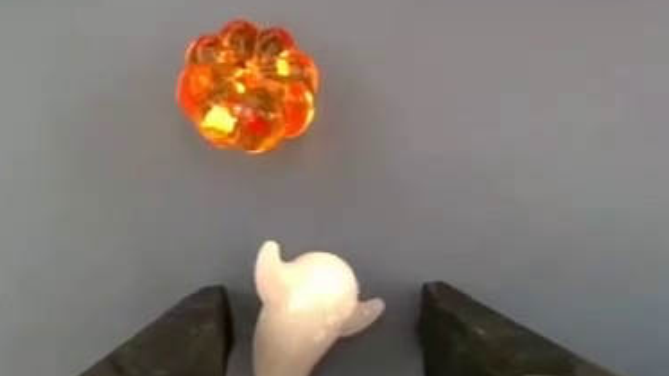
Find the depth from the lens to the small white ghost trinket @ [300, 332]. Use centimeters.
about 10 cm
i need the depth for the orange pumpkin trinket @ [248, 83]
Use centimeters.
about 9 cm
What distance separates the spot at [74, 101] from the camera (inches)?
about 4 in
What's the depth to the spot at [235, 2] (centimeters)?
about 10 cm
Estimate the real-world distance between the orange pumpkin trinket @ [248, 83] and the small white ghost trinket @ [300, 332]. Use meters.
about 0.04 m
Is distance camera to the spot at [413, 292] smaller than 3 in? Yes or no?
no
